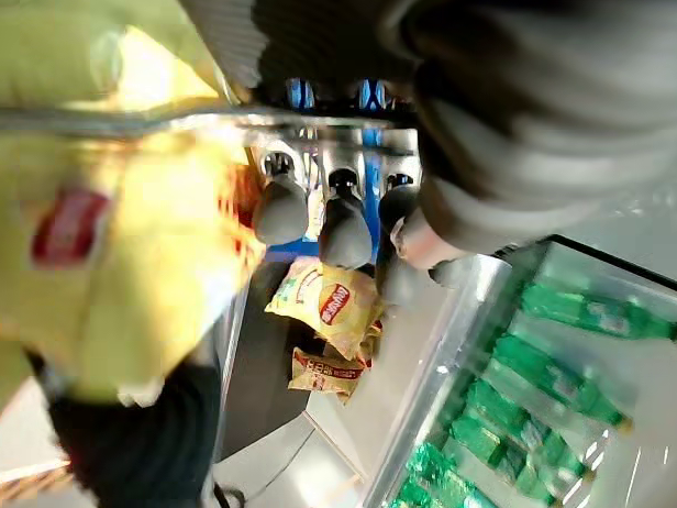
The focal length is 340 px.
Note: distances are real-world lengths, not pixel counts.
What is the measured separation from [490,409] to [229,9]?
61.3cm

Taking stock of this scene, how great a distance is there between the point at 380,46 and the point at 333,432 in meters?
0.983

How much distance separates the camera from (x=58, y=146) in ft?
0.473

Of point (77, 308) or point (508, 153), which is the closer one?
point (508, 153)

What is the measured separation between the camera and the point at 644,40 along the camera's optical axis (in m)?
0.040

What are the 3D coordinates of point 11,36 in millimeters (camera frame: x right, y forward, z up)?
(-119, 129, 79)

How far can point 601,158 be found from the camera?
5.2 centimetres

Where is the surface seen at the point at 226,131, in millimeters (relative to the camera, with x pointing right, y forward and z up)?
(-40, 127, 44)

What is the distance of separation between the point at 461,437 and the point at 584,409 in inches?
7.84

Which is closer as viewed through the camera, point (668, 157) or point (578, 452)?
point (668, 157)

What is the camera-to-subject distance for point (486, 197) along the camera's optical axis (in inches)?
2.53

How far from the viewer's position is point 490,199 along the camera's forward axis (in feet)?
0.211

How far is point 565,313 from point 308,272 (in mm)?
523

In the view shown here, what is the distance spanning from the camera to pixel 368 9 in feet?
0.215

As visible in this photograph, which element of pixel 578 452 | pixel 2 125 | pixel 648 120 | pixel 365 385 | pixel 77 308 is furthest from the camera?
pixel 365 385

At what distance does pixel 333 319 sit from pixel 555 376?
50.5 centimetres

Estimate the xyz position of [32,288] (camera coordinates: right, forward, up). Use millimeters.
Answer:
(-135, 153, -15)

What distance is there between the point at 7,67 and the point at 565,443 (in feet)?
2.075

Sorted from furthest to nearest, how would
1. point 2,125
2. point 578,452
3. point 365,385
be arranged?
point 365,385 > point 578,452 > point 2,125

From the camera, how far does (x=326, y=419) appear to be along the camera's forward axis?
931 millimetres

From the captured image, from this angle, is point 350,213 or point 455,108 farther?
point 350,213

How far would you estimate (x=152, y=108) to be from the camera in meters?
0.121

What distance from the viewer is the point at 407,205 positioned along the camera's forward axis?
12.6cm
